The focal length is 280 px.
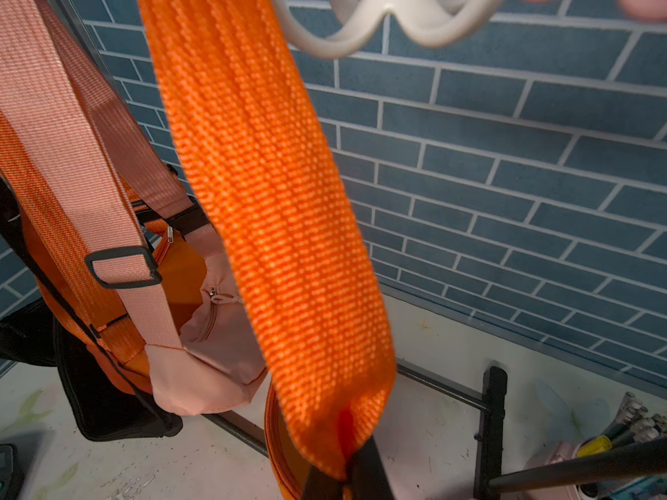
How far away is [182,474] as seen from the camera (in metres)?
0.39

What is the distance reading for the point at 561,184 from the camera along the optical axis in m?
0.33

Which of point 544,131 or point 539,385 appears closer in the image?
point 544,131

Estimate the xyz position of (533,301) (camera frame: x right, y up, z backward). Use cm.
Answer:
(32.9, -7.9, -45.2)

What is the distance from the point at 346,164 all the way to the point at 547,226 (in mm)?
294

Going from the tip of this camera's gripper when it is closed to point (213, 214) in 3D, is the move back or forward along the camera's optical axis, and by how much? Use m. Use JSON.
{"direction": "back", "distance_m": 0.035}

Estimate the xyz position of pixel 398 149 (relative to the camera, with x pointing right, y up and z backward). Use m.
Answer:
(0.093, 0.132, -0.402)

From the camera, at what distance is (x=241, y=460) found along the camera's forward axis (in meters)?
0.40

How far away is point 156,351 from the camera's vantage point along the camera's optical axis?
0.743 ft

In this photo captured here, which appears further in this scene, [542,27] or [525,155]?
[525,155]

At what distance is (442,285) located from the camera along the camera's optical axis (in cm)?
53.2

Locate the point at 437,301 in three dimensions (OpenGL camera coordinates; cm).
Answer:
(21.3, -9.8, -56.7)

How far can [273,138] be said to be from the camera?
62 mm

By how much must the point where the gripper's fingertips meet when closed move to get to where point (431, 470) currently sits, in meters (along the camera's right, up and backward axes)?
(0.136, -0.239, -0.293)

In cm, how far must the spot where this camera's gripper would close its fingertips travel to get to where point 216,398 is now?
19.7

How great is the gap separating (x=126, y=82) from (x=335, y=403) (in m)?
0.71

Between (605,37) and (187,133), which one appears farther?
(605,37)

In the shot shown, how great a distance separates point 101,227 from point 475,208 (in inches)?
16.36

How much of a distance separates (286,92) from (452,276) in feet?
1.65

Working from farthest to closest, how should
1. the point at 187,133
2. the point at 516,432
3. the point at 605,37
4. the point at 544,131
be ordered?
1. the point at 516,432
2. the point at 544,131
3. the point at 605,37
4. the point at 187,133

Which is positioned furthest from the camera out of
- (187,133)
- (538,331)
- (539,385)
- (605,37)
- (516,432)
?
(538,331)

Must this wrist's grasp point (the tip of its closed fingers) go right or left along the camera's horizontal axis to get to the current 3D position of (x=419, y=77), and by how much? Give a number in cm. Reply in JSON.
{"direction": "right", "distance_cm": 9.8}

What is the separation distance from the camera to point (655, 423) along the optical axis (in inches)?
9.82

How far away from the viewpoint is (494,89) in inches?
12.07

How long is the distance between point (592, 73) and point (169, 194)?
0.45 m

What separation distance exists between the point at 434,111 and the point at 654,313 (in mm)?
386

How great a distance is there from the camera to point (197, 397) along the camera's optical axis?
23.7 cm
